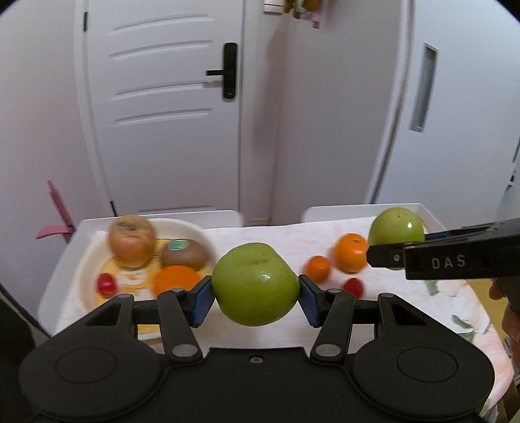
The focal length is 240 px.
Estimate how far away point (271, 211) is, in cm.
145.5
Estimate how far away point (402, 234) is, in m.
0.167
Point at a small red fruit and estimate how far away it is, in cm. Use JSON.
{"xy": [106, 284], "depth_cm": 25.1}
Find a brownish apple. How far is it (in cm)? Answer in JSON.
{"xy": [132, 240], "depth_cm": 27.1}
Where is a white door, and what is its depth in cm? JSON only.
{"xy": [162, 98], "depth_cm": 96.4}
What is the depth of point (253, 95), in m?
1.030
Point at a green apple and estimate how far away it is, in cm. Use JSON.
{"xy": [256, 284], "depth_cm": 11.8}
